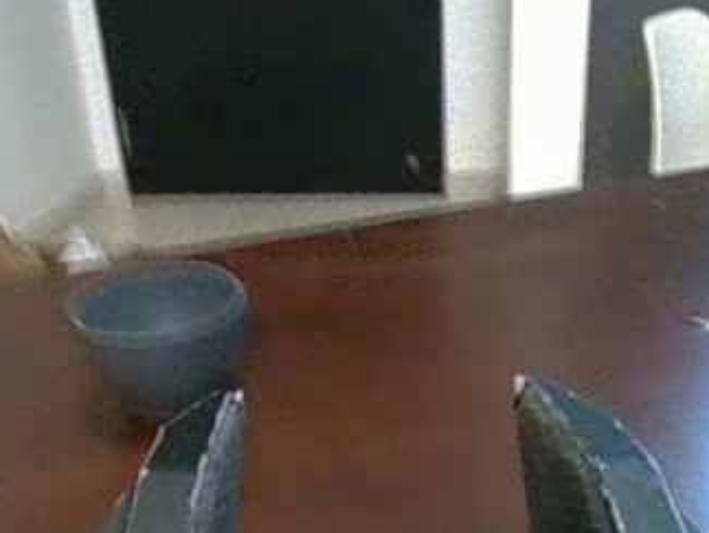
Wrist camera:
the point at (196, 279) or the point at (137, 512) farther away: The point at (196, 279)
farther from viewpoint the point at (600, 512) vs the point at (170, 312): The point at (170, 312)
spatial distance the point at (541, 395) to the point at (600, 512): 2.1 cm
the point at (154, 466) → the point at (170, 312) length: 41.1 cm
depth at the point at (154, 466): 9.1 cm
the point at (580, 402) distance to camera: 10.0 cm
